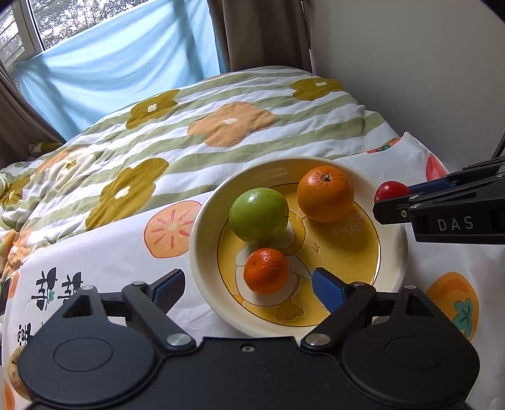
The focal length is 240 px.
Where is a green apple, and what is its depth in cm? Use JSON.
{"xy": [260, 212], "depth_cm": 20.3}
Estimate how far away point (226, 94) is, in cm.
88.1
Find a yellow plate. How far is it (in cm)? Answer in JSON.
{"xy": [356, 248], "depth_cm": 21.2}
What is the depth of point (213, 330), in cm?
19.3
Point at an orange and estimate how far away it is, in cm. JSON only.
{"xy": [325, 192], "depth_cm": 21.0}
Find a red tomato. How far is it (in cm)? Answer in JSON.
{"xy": [390, 190], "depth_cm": 15.7}
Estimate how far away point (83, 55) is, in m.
0.884
